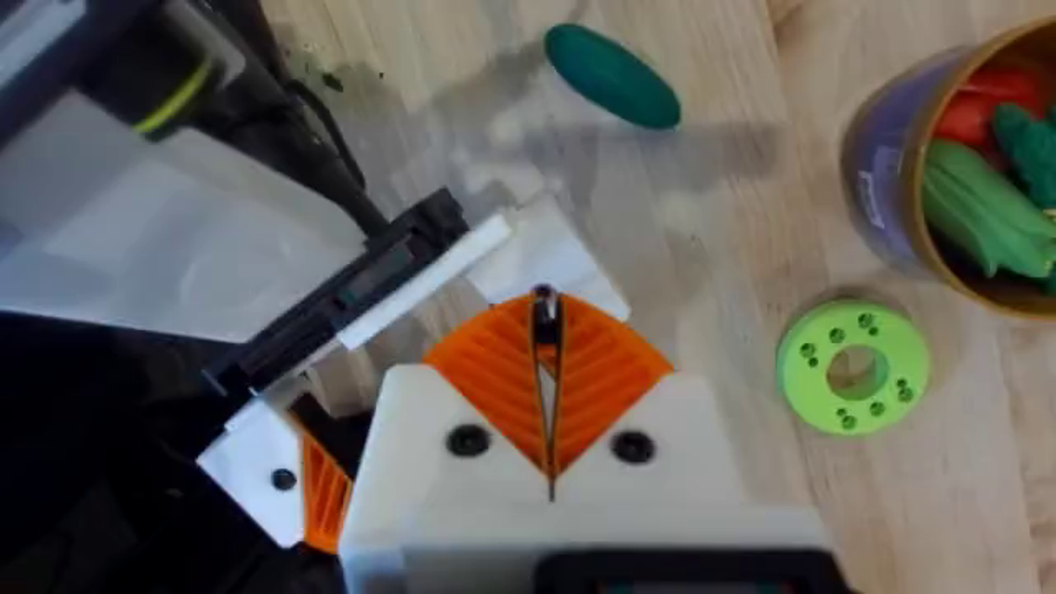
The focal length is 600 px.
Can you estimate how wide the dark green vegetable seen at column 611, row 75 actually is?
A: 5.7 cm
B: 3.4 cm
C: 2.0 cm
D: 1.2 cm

B: 3.4 cm

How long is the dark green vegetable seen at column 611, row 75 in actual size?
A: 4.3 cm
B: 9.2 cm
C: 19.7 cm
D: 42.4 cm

B: 9.2 cm

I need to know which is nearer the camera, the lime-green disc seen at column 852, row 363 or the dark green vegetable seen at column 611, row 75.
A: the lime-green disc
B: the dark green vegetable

B: the dark green vegetable

